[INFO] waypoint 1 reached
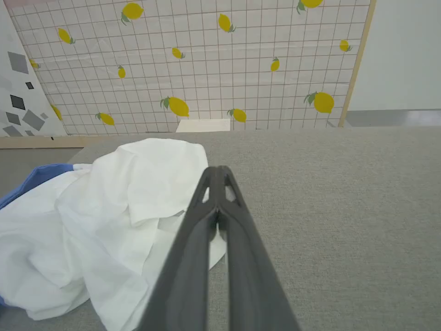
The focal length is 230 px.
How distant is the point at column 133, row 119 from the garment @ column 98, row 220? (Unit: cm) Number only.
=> 85.8
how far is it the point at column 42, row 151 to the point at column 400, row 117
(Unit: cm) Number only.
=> 174.6
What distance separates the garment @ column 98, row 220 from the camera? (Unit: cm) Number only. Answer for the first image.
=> 19.7
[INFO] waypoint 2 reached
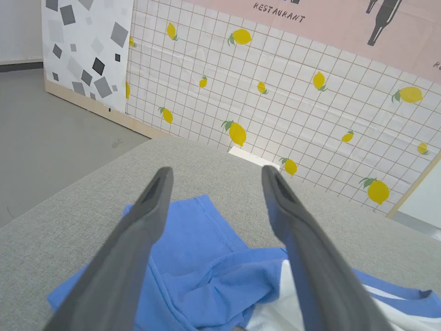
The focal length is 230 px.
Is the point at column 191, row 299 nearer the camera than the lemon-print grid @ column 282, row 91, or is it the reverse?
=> point at column 191, row 299
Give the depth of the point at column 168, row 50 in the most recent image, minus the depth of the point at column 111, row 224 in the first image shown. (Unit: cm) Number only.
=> 68.8
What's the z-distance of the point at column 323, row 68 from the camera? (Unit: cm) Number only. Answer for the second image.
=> 76.0
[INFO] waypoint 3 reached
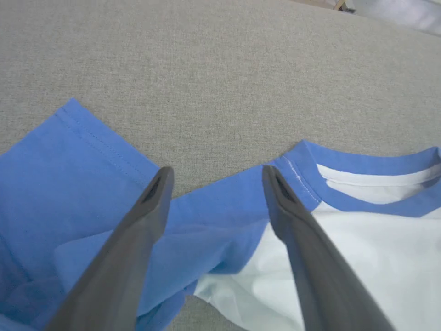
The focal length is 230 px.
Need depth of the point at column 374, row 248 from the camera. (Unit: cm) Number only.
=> 18.6
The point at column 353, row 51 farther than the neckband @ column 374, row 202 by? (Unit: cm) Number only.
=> 5.3
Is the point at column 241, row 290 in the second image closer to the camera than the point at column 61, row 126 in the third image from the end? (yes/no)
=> Yes.
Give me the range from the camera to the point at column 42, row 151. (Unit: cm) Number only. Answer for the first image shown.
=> 108.5
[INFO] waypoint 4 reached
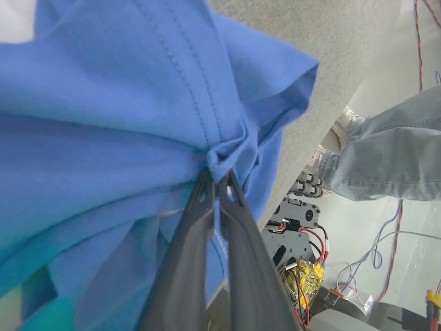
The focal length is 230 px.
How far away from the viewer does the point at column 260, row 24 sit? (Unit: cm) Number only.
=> 18.3
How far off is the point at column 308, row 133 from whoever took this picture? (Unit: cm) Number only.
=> 23.7
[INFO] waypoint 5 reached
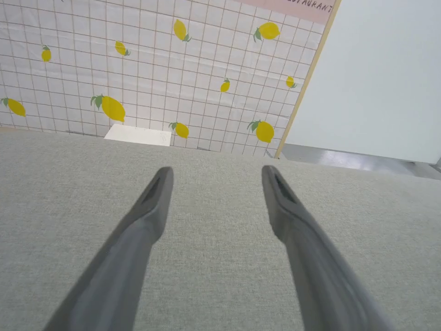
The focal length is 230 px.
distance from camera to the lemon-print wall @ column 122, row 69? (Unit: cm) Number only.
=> 71.2
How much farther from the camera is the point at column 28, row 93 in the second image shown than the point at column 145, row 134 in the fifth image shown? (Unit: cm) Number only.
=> 35.5
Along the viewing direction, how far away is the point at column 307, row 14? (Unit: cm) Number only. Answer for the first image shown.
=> 71.0
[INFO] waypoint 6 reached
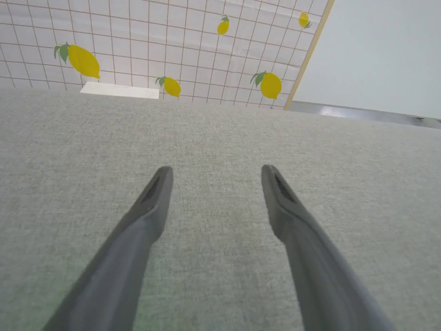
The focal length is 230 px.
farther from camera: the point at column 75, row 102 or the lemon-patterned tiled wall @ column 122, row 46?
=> lemon-patterned tiled wall @ column 122, row 46
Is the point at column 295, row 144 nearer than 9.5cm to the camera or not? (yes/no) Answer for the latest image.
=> No.
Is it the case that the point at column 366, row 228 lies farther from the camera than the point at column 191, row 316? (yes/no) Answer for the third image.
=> Yes.
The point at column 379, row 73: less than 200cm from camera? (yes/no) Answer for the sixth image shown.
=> Yes.
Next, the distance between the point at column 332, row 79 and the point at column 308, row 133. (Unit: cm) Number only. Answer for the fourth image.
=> 7.3
